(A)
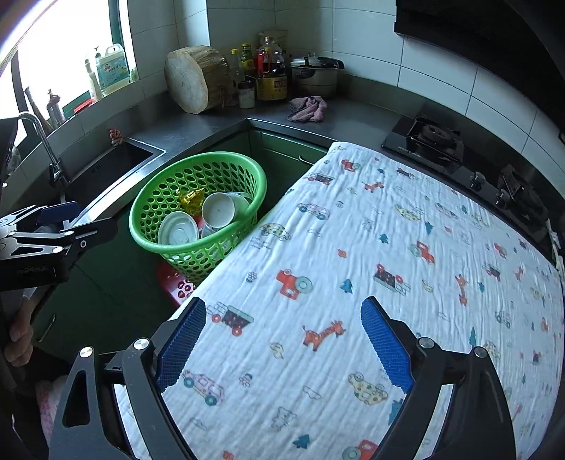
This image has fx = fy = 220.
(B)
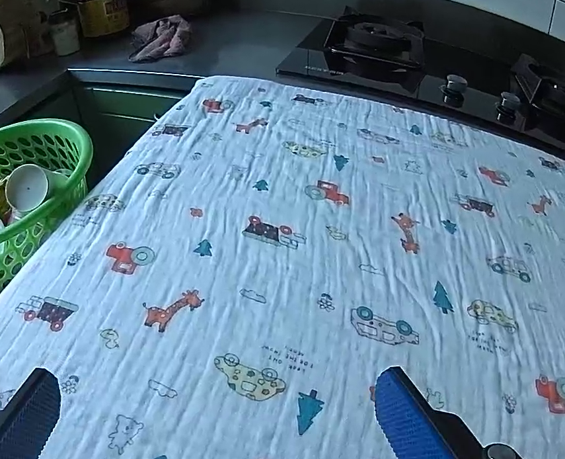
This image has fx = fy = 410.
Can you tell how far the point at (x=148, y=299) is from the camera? Approximately 309 mm.
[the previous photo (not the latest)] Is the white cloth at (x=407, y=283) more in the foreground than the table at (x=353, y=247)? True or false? true
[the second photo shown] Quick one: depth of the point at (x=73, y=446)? Approximately 216 mm.
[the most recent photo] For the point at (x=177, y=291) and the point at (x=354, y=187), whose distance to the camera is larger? My answer is the point at (x=354, y=187).
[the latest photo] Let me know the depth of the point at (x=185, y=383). Looks like 260 mm.
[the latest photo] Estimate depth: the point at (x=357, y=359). I'd estimate 282 mm.
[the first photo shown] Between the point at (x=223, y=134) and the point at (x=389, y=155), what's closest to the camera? The point at (x=389, y=155) is in front.
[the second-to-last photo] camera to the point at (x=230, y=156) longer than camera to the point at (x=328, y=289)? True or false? true
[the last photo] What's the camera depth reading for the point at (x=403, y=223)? Roughly 390 mm.
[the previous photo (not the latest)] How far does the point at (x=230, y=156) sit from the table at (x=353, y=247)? Just about 318 mm.
